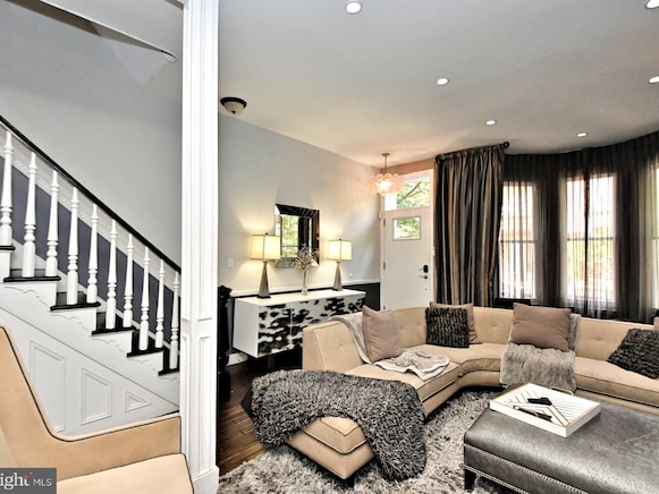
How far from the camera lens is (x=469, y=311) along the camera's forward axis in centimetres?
334

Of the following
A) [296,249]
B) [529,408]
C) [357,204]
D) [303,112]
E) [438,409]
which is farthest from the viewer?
[357,204]

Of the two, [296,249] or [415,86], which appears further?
[296,249]

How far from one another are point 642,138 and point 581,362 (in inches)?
120

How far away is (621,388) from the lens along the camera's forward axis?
232 cm

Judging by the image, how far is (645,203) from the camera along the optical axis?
3.88m

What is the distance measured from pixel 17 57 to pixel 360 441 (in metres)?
3.53

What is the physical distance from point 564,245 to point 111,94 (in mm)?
5459

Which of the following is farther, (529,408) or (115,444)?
(529,408)

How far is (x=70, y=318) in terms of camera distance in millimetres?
2222

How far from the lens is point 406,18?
208 cm

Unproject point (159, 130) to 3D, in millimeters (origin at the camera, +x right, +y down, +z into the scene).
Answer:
(-1605, -1100, 3232)

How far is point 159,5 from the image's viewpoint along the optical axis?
82.0 inches

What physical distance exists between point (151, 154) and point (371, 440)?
9.86 ft

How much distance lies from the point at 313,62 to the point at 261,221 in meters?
1.94

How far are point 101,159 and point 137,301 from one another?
1265 millimetres

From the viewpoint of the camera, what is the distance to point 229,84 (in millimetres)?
2939

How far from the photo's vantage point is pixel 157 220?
10.5 ft

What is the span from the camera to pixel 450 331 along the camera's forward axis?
10.5 feet

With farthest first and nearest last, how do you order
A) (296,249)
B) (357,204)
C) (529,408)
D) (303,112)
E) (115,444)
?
(357,204), (296,249), (303,112), (529,408), (115,444)

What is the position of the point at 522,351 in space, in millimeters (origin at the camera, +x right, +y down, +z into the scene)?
(1642, 892, 2816)

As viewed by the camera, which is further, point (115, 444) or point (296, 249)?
point (296, 249)

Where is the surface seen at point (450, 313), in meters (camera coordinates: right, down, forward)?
(1.20, 0.65, 3.27)
